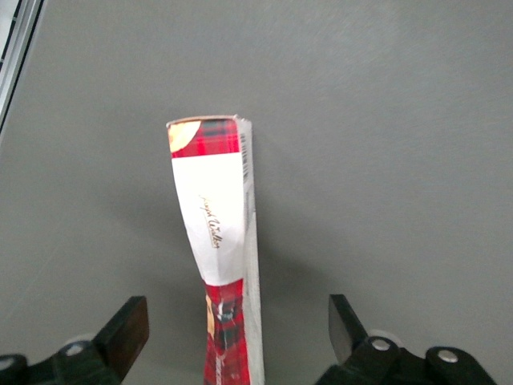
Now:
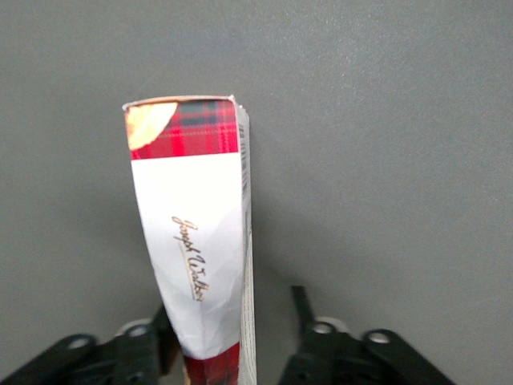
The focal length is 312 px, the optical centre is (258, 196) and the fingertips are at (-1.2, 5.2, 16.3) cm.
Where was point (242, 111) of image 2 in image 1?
[244, 122]
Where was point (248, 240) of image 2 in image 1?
[250, 215]
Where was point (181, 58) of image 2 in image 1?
[200, 80]
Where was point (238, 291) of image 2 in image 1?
[241, 243]
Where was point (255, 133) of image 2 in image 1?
[257, 136]
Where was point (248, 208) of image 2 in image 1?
[250, 190]
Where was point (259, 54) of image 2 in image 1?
[258, 77]
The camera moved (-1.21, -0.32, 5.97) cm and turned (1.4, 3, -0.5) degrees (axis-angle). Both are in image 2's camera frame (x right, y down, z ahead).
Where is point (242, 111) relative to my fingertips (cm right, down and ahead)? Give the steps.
In image 1: (244, 122)
Lens distortion: small
With the camera's turn undone = (244, 122) rotated by (-1.4, -3, 0.5) degrees = (228, 130)
Shift in y = 130 − 111 = 19 px
Pixels from centre = 130 − 196 = -66 px
Depth = (focal length × move down − pixels from centre × move ahead) ÷ shift = (312 × (-0.32) − (-66) × 5.97) ÷ 19 = (-99.84 − (-394.02)) ÷ 19 = 294.18 ÷ 19 = 15.5 cm
Right of the camera = (x − centre x) × depth ÷ focal length = (242 − 258) × 15.5 ÷ 312 = -0.8 cm
Down from the camera = (y − centre y) × depth ÷ focal length = (111 − 196) × 15.5 ÷ 312 = -4.2 cm
From the fingertips = (right, down, depth) − fingertips = (-0.8, -4.2, 15.5) − (-1.2, 5.2, 16.3) = (0.4, -9.4, -0.8) cm
Would the fingertips close on that exact spot? no
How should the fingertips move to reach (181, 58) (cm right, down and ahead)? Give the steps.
In image 1: (200, 80)
Lens distortion: small
With the camera's turn undone = (200, 80) rotated by (-1.4, -3, 0.5) degrees = (184, 87)
Shift in y = 87 − 58 = 29 px
Pixels from centre = 87 − 196 = -109 px
Depth = (focal length × move down − pixels from centre × move ahead) ÷ shift = (312 × (-0.32) − (-109) × 5.97) ÷ 29 = (-99.84 − (-650.73)) ÷ 29 = 550.89 ÷ 29 = 19.0 cm
Right of the camera = (x − centre x) × depth ÷ focal length = (181 − 258) × 19.0 ÷ 312 = -4.7 cm
Down from the camera = (y − centre y) × depth ÷ focal length = (58 − 196) × 19.0 ÷ 312 = -8.4 cm
From the fingertips = (right, down, depth) − fingertips = (-4.7, -8.4, 19.0) − (-1.2, 5.2, 16.3) = (-3.5, -13.6, 2.7) cm
Would the fingertips close on that exact spot? no
